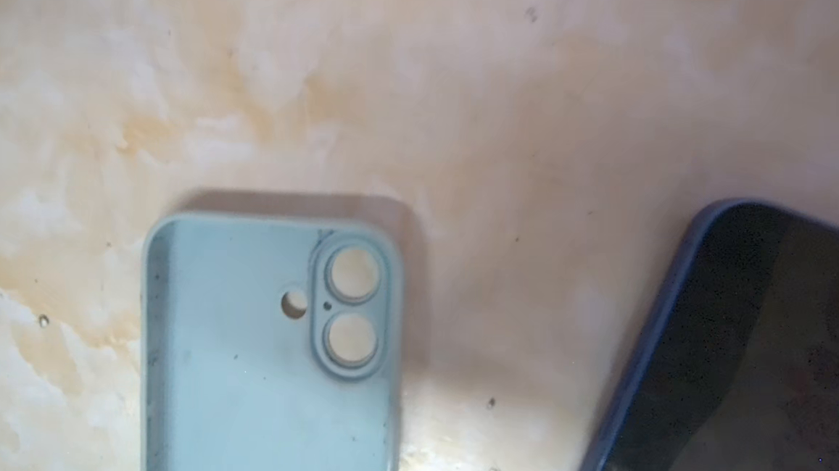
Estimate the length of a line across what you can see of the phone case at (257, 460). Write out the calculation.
Physical size ≈ 7.7 cm
Endpoints: (144, 456), (395, 465)
Size in the image = √((395 − 144)² + (465 − 456)²) = 251 px
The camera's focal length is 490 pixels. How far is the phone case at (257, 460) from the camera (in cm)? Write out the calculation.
Distance = focal length × physical size ÷ size in the image = 490 × 7.7 ÷ 251 = 15.0 cm
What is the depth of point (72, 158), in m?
0.15
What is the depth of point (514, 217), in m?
0.13
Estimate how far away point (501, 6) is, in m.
0.13
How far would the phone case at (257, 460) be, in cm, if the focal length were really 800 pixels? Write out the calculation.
Distance = focal length × physical size ÷ size in the image = 800 × 7.7 ÷ 251 = 24.5 cm
